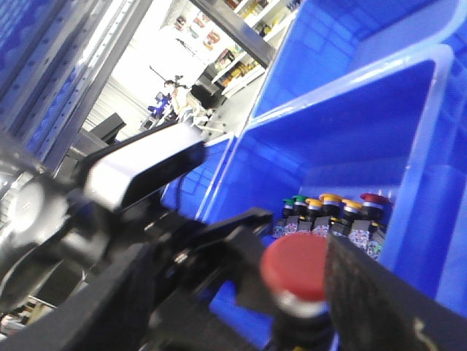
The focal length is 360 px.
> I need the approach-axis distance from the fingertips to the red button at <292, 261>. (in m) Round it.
0.03 m
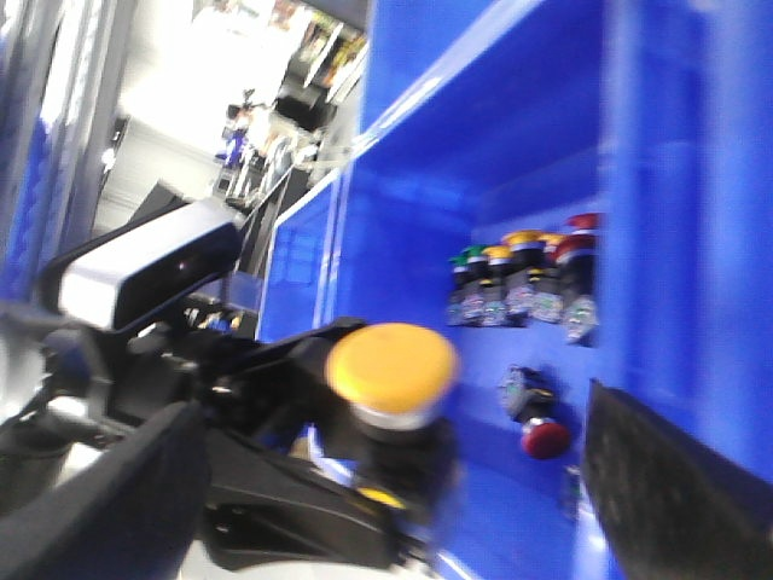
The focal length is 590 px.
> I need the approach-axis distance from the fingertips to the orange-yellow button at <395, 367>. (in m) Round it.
0.06 m
